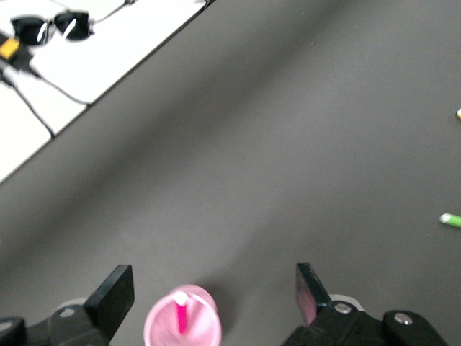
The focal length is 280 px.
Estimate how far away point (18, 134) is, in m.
0.477
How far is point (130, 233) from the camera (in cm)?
44.9
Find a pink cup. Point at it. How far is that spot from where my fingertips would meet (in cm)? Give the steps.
Where the fingertips would meet: pixel (215, 281), depth ≈ 16.4 cm
Pink cup: pixel (199, 333), depth ≈ 39.5 cm
Ahead = object depth − fingertip depth = 39.5 − 16.4 = 23.1 cm
Right of the fingertips ≈ -3.8 cm
Down from the fingertips ≈ 16.2 cm
Distance = √(ahead² + right² + down²) = √(23.1² + (-3.8)² + 16.2²) = 28.5 cm
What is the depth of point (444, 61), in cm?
57.4
